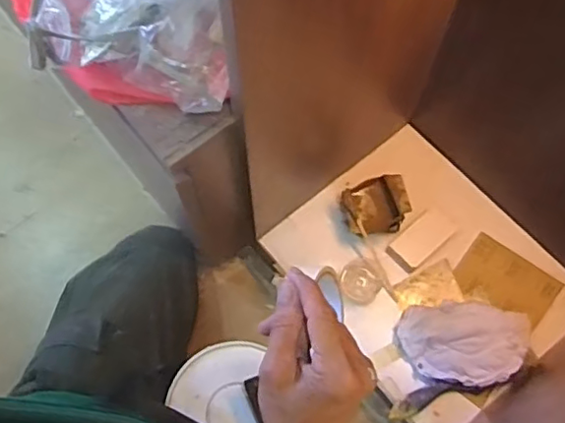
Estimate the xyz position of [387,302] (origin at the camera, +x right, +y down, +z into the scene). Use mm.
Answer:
(156, 137, 907)

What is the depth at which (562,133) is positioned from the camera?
0.769 meters

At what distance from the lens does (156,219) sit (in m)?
1.011

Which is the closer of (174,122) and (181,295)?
(174,122)

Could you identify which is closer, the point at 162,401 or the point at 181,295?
the point at 162,401

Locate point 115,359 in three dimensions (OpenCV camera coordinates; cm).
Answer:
(-20.4, 18.1, 72.0)

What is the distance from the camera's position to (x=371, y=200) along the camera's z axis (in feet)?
3.073

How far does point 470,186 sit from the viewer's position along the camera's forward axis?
987 mm

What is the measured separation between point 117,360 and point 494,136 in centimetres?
60.6

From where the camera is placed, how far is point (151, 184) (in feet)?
3.385

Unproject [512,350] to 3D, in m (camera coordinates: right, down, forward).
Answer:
(0.319, 0.194, 0.850)

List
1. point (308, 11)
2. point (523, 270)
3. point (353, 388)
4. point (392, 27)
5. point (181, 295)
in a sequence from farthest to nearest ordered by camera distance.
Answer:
point (523, 270)
point (181, 295)
point (392, 27)
point (308, 11)
point (353, 388)

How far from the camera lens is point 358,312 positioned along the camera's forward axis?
0.921m

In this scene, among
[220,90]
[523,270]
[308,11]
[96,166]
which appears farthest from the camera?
[96,166]

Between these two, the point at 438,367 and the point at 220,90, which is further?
the point at 438,367

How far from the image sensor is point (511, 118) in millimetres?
841

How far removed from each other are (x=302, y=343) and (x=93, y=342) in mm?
387

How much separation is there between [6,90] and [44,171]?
0.192 m

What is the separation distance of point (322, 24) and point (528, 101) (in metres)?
0.355

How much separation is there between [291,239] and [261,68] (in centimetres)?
42.6

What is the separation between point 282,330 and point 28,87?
2.990 feet

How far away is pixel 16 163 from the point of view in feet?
3.551

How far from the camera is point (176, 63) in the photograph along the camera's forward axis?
25.71 inches
